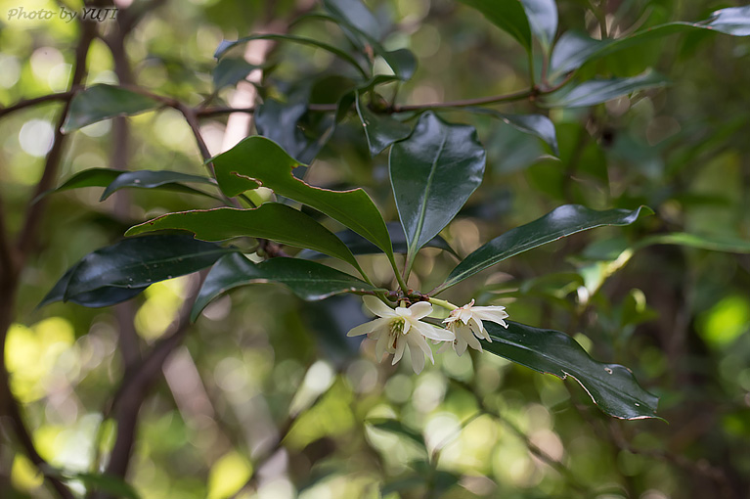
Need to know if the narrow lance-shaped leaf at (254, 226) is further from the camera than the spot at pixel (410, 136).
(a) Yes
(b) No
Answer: (b)
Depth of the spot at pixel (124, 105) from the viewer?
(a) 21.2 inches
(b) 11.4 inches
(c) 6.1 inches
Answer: (b)
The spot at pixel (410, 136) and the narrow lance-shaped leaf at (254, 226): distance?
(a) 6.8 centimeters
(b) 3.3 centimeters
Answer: (a)
